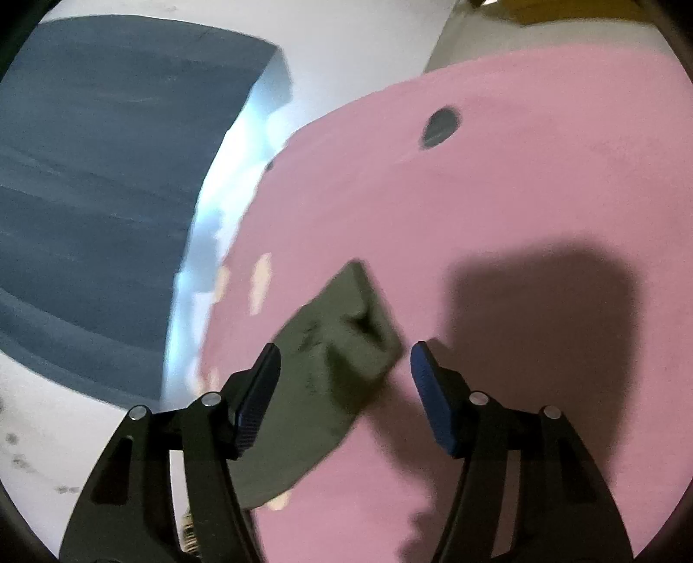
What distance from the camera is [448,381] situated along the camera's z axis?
84mm

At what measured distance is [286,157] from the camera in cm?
58.8

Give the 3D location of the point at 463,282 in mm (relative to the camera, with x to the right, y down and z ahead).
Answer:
(56, 0, 119)

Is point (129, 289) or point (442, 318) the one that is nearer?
point (442, 318)

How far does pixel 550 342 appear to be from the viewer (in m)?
0.076

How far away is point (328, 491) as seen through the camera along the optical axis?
0.148 meters

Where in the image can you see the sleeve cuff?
(347, 329)

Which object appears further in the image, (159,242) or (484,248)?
(159,242)

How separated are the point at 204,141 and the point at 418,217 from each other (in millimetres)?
767

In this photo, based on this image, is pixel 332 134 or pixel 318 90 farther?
pixel 318 90

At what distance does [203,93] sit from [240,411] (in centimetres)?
87.6

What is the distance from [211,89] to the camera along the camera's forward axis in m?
0.581

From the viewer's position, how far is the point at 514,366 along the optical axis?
86 mm

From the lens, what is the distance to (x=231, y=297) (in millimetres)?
597

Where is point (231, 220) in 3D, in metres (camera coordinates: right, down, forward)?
(-0.393, -0.208, 0.850)

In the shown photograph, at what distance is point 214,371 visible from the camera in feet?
2.047

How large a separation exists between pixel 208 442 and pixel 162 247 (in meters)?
0.831
